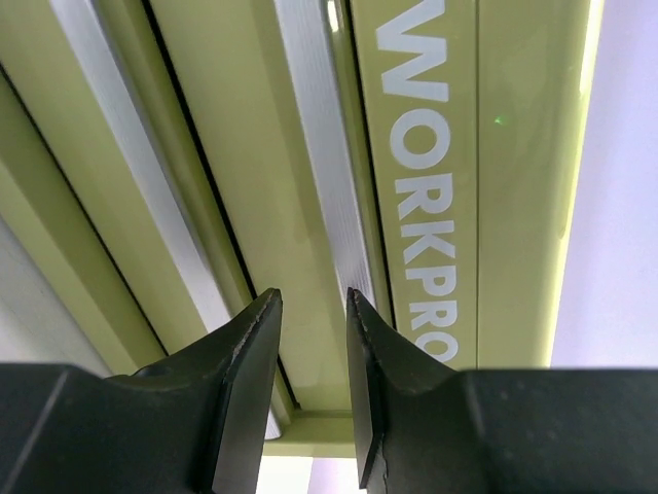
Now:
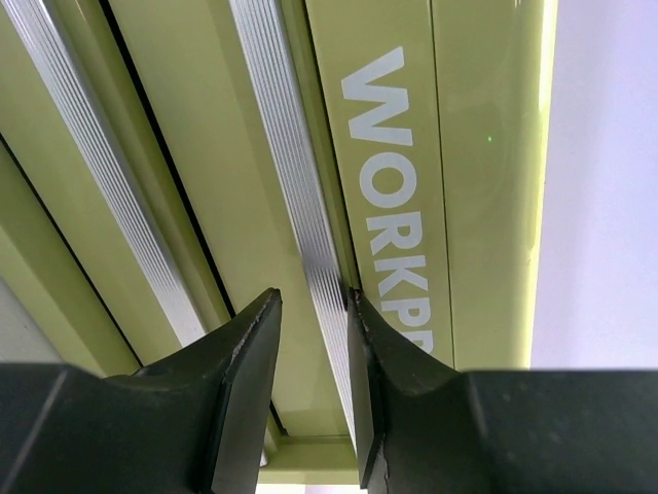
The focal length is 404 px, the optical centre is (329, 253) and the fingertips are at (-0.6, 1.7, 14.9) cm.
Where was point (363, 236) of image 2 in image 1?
[390, 199]
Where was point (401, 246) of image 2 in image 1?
[430, 210]
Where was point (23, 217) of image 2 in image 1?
[40, 180]
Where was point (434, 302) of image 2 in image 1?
[460, 270]
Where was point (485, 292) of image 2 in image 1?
[514, 262]
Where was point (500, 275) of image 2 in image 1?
[530, 244]
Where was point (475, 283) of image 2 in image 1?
[504, 251]
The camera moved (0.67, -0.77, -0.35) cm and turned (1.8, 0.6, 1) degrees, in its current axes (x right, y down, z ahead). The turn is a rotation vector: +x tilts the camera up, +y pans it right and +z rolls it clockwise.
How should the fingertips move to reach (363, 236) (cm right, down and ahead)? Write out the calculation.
Match in image 1: (390, 199)
Lens distortion: small
Corrected for the turn = (390, 199) rotated by (-1.8, -0.6, -1) degrees = (385, 211)
Parallax in y = 211 - 236 = -25 px
Pixels from centre = 211 - 253 = -42 px
Depth = (focal length * move down - pixels from centre * move ahead) / parallax = (404 * (-0.77) - (-42) * (-0.35)) / (-25) = (-311.08 - 14.7) / (-25) = -325.78 / (-25) = 13.0 cm
Right of the camera = (x - centre x) * depth / focal length = (363 - 329) * 13.0 / 404 = 1.1 cm
Down from the camera = (y - centre y) * depth / focal length = (236 - 253) * 13.0 / 404 = -0.5 cm
From the fingertips = (right, down, depth) - fingertips = (1.1, -0.5, 13.0) - (-0.6, 1.7, 14.9) = (1.7, -2.2, -1.9) cm
If I closed now, would that point be between the fingertips? no
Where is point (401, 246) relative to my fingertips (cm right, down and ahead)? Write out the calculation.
Match in image 1: (430, 210)
Lens distortion: small
Corrected for the turn = (430, 210) rotated by (-1.8, -0.6, -1) degrees = (425, 221)
Parallax in y = 221 - 246 = -25 px
Pixels from centre = 221 - 253 = -32 px
Depth = (focal length * move down - pixels from centre * move ahead) / parallax = (404 * (-0.77) - (-32) * (-0.35)) / (-25) = (-311.08 - 11.2) / (-25) = -322.28 / (-25) = 12.9 cm
Right of the camera = (x - centre x) * depth / focal length = (401 - 329) * 12.9 / 404 = 2.3 cm
Down from the camera = (y - centre y) * depth / focal length = (246 - 253) * 12.9 / 404 = -0.2 cm
From the fingertips = (right, down, depth) - fingertips = (2.3, -0.2, 12.9) - (-0.6, 1.7, 14.9) = (2.9, -1.9, -2.0) cm
If I closed now, would that point be between the fingertips? no
